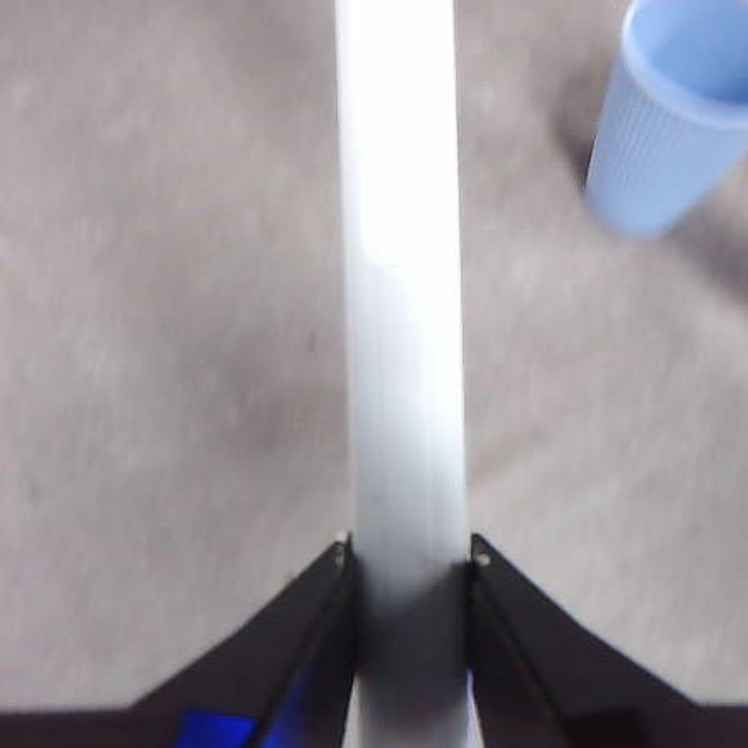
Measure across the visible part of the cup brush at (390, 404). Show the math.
Actual size ≈ 1.8 cm
Edges: (348, 406), (463, 403)
Size in the image = √((463 − 348)² + (406 − 403)²) = 115 px
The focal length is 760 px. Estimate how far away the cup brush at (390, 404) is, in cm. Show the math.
Distance from the camera = focal length × actual size / size in the image = 760 × 1.8 / 115 = 11.9 cm
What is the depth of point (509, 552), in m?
0.36
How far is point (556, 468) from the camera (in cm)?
37.3
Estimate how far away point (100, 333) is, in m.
0.39
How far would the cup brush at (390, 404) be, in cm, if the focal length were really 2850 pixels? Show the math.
Distance from the camera = focal length × actual size / size in the image = 2850 × 1.8 / 115 = 44.6 cm
